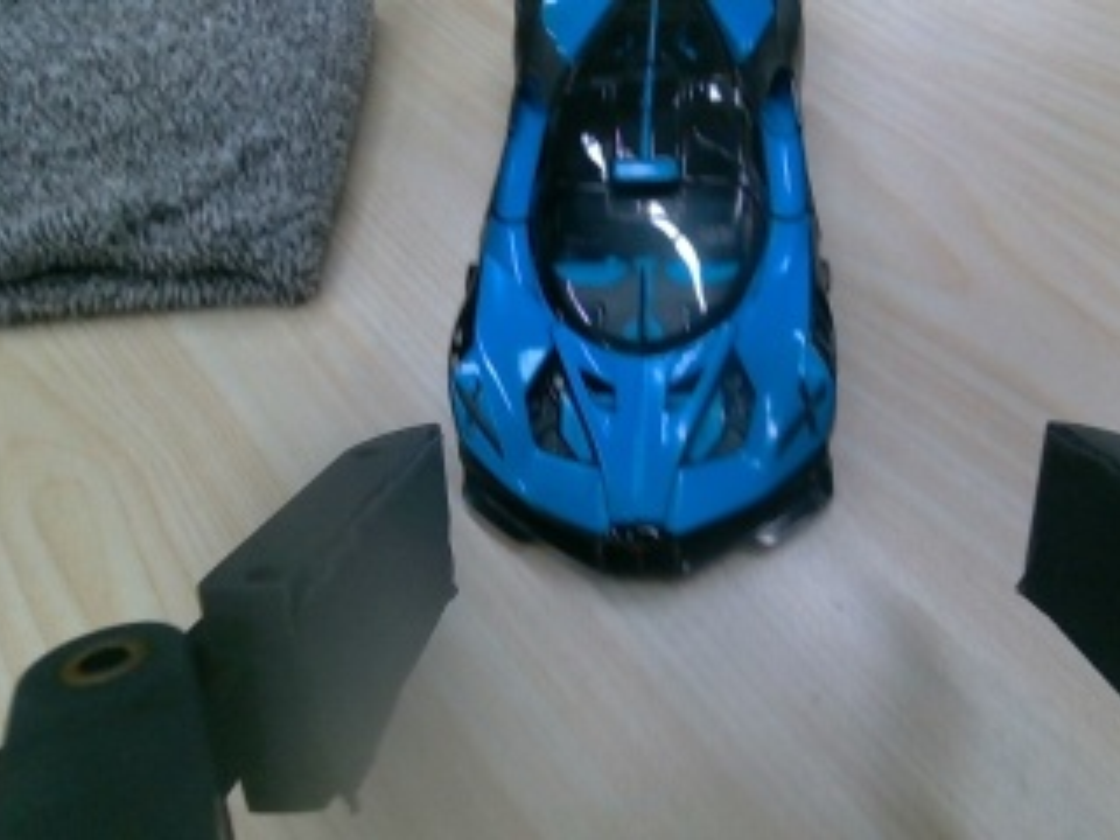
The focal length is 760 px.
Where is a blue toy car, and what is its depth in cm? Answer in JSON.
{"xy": [642, 348], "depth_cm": 13.1}
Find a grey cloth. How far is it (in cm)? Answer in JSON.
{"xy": [145, 117], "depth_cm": 17.1}
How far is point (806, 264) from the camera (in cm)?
13.8
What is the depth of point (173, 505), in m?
0.146
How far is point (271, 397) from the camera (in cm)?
15.7
